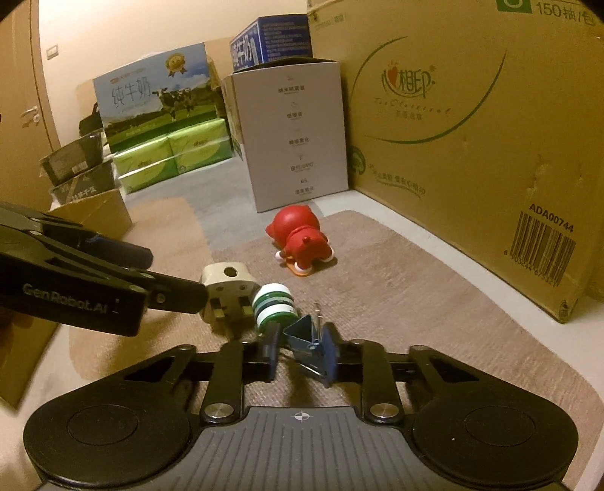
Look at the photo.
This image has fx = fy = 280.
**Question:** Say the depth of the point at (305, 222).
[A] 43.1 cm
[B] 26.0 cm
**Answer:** [B] 26.0 cm

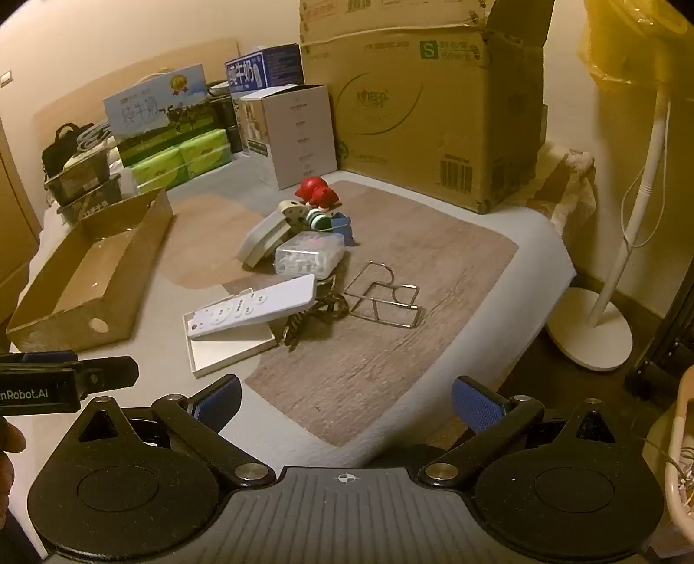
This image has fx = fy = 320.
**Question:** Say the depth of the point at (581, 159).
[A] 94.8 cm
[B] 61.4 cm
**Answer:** [B] 61.4 cm

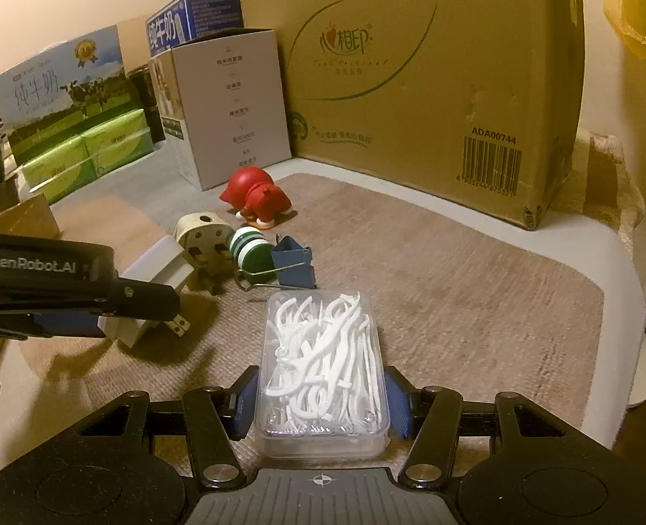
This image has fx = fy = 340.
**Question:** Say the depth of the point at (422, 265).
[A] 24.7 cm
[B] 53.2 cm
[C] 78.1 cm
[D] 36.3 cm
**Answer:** [A] 24.7 cm

